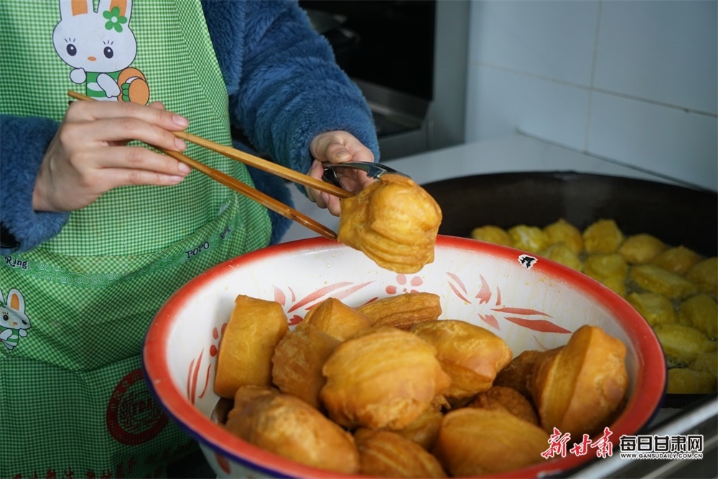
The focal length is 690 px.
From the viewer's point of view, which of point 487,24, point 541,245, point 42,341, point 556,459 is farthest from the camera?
point 487,24

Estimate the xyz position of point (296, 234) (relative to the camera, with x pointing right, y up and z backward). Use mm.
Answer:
(-109, 9, -1191)

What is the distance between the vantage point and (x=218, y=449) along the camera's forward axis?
0.40m

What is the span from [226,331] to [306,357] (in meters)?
0.09

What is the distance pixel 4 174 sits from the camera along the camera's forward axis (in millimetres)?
642

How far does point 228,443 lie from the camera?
407 mm

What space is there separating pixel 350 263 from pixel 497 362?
0.69ft

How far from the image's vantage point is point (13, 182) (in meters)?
0.64

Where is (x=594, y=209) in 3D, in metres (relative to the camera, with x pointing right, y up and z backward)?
(0.43, 0.05, -1.25)

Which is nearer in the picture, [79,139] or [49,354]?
[79,139]

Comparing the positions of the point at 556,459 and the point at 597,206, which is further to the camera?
the point at 597,206

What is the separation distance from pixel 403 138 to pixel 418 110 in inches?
3.6

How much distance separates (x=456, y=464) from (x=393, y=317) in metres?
0.19

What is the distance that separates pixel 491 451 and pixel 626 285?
0.76 meters

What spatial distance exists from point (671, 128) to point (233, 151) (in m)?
0.98

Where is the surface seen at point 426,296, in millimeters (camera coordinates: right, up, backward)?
(64, -54, -653)

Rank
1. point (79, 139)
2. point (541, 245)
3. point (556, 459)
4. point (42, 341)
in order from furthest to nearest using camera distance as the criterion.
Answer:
point (541, 245) > point (42, 341) > point (79, 139) > point (556, 459)

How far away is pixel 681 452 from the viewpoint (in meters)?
0.43

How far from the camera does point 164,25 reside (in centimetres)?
83

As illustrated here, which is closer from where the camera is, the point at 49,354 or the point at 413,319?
the point at 413,319

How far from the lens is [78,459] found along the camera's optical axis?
934 mm

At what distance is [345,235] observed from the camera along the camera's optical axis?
0.63 metres

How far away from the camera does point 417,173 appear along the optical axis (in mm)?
1391
